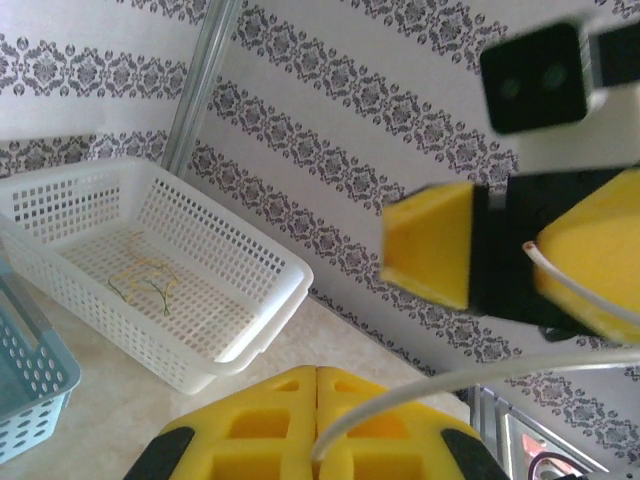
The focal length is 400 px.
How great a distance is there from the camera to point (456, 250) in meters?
0.17

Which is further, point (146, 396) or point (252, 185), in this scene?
point (252, 185)

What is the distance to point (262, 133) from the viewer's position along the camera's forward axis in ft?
2.40

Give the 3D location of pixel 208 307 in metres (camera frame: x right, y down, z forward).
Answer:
(-0.151, 0.093, 0.568)

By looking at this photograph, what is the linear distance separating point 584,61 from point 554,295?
0.11m

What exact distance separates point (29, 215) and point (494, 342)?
73.0 centimetres

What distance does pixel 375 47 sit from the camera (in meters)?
0.61

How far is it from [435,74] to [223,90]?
381 millimetres

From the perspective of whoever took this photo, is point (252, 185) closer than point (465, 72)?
No

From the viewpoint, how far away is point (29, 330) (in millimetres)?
366

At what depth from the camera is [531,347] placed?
2.196ft

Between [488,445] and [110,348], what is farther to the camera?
[488,445]

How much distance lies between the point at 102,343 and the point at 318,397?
1.503ft

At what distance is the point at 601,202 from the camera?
10.8 cm

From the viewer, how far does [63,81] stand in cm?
51.9

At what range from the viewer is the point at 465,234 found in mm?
172

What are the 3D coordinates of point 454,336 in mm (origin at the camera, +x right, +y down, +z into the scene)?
(257, 170, 715)
